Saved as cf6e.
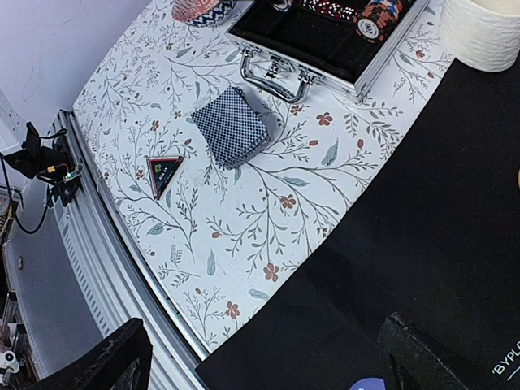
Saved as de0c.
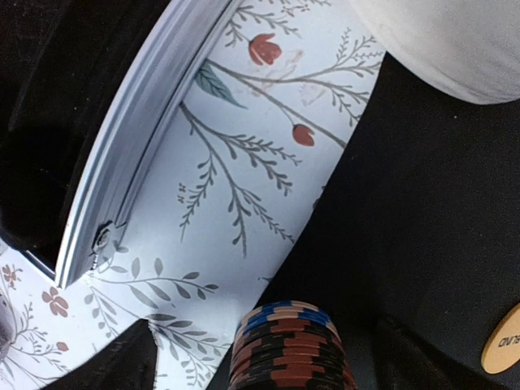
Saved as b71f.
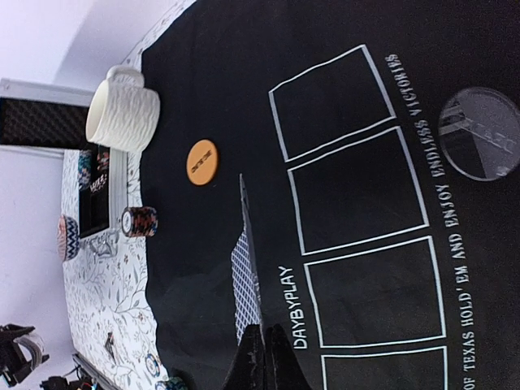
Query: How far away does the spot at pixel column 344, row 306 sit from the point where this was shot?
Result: 7.2 inches.
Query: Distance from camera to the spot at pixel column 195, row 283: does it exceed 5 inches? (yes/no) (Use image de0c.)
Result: No.
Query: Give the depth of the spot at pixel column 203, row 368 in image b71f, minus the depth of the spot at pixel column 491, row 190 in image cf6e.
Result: 2.9 inches.
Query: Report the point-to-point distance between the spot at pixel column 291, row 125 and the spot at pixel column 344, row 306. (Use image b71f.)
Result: 5.9 inches.
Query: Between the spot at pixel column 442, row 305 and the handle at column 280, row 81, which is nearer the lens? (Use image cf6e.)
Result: The spot at pixel column 442, row 305.
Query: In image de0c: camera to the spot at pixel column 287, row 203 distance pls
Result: 3.5 inches.
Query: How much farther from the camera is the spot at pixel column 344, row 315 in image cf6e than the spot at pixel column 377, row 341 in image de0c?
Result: 5.5 inches.
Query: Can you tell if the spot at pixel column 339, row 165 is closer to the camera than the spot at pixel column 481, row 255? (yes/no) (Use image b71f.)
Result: No.
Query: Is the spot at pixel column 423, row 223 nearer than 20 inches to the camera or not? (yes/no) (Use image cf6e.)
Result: Yes.
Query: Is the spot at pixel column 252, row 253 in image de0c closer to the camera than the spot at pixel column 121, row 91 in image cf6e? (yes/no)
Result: Yes.
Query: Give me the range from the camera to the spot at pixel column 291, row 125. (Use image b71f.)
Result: 9.0 inches.
